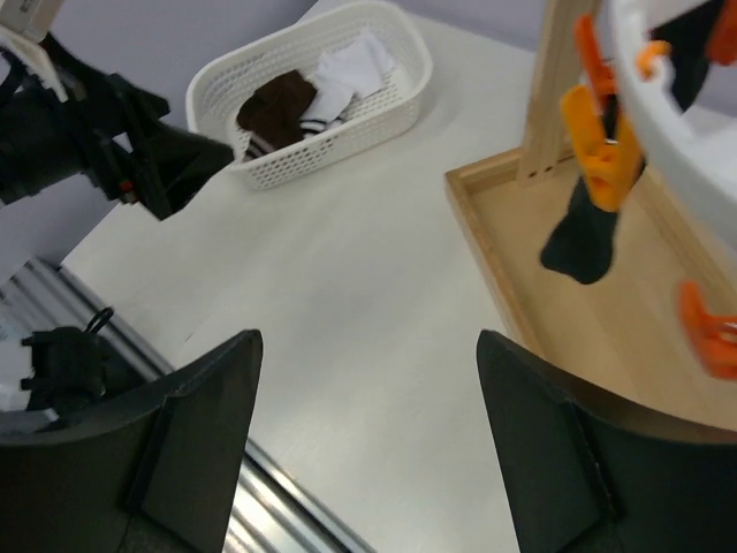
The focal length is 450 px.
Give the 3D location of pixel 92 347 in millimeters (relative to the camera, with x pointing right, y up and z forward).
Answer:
(-319, -75, 508)

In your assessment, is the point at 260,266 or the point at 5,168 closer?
the point at 5,168

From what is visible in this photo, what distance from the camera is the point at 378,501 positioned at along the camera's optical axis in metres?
0.487

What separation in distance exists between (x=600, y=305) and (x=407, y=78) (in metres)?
0.449

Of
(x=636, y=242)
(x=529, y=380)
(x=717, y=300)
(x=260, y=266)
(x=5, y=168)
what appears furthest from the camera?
(x=260, y=266)

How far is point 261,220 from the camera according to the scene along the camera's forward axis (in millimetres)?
668

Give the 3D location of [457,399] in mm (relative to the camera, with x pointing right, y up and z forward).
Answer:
(97, -135, 515)

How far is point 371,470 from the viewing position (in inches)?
19.73

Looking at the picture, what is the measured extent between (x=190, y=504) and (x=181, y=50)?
0.822m

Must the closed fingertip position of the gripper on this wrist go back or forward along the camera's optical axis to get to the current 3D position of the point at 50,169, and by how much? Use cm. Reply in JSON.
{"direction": "forward", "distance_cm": 13.5}

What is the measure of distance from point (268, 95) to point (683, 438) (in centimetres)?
75.8

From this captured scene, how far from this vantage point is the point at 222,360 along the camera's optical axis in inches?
4.50

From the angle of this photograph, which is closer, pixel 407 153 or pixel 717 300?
pixel 717 300

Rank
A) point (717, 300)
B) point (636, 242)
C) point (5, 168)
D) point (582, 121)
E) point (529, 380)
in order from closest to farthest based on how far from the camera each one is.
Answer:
point (529, 380), point (582, 121), point (5, 168), point (717, 300), point (636, 242)

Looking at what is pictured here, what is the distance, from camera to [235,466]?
12.4 cm

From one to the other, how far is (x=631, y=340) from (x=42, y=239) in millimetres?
860

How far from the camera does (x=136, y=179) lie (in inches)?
12.20

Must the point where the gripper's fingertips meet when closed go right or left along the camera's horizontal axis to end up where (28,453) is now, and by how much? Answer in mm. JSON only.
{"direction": "left", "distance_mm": 37}

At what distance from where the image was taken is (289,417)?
0.542 m

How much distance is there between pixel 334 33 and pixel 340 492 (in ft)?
2.213

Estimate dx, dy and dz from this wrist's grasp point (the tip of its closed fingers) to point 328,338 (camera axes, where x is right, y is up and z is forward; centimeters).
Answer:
(-5.4, -5.3, 42.4)

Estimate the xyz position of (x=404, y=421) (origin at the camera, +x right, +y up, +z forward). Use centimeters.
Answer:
(3.6, -16.0, 51.6)

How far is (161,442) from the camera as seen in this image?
81 millimetres

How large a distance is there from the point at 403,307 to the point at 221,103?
0.465 meters

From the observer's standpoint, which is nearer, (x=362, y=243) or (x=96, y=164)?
(x=96, y=164)

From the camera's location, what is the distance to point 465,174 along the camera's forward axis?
57.6 centimetres

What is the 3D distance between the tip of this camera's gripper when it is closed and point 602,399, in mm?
78
